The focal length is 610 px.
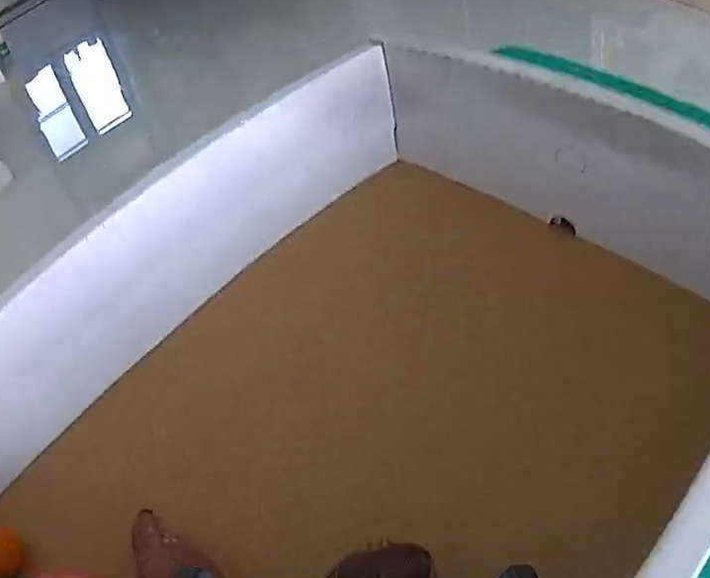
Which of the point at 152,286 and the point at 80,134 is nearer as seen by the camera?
the point at 152,286

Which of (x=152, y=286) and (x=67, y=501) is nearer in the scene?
(x=67, y=501)

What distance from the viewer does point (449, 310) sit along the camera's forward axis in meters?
0.322

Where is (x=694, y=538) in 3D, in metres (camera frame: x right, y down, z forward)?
(0.090, 0.060, 0.131)

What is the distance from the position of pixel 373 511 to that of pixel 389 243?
0.557ft

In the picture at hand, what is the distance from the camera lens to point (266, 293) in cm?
35.5

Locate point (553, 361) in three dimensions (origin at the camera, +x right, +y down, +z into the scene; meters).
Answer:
(0.097, 0.033, 0.288)

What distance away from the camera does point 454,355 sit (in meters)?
0.300

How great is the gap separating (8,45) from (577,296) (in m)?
4.267

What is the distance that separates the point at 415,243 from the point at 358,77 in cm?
11.5

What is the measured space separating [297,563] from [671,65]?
192.5 cm

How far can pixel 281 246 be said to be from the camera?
38.2cm

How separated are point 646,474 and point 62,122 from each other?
92.53 inches

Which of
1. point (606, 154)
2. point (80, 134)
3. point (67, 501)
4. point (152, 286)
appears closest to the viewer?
point (67, 501)

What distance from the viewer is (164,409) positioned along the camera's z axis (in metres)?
0.308

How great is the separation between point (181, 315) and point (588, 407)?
0.236m

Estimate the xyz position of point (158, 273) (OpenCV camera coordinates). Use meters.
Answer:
(-0.110, -0.012, 0.334)

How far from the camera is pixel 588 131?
0.993 ft

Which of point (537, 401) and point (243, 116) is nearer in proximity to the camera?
point (537, 401)

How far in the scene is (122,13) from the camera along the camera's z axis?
3073 mm

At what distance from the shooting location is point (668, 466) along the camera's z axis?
23.8cm

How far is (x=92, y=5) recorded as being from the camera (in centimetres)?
347.7

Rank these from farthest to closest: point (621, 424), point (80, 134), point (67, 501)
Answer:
point (80, 134)
point (67, 501)
point (621, 424)
